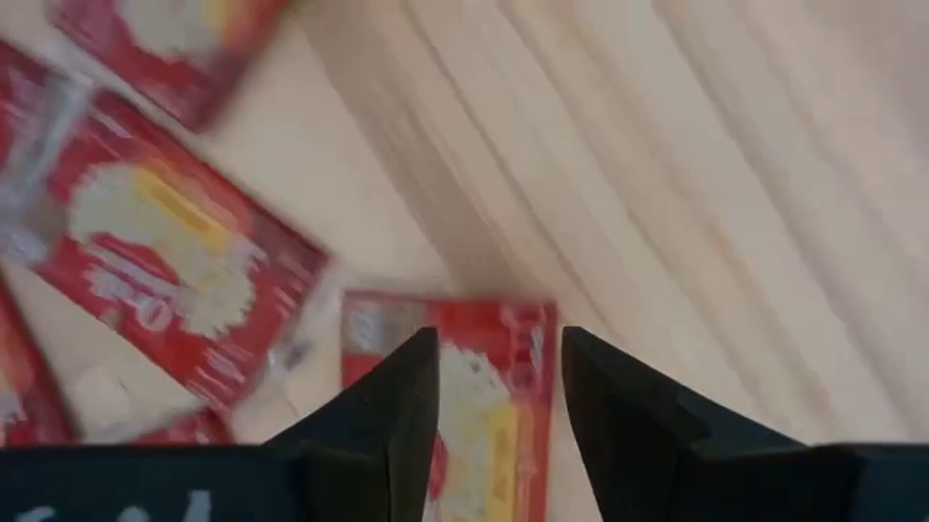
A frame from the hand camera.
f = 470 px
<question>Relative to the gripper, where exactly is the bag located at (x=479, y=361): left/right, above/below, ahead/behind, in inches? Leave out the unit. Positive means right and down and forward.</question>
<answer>-0.1, 2.6, 3.9</answer>
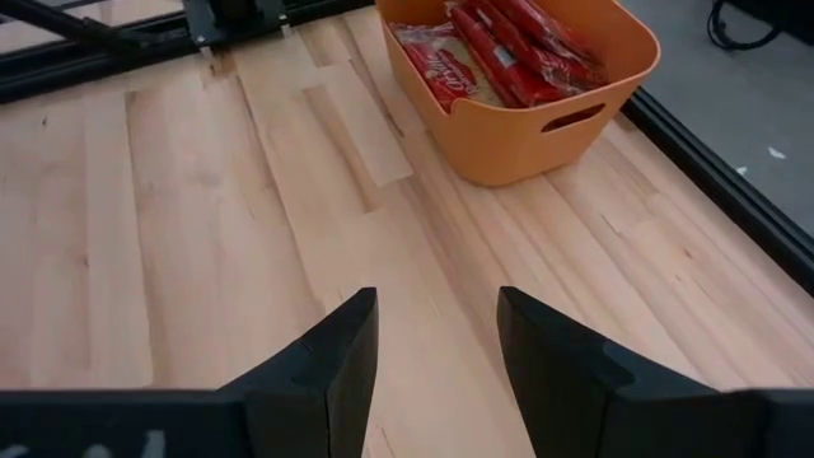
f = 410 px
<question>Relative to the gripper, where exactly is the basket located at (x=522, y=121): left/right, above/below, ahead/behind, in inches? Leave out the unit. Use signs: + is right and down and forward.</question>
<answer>3.1, -0.9, 8.9</answer>
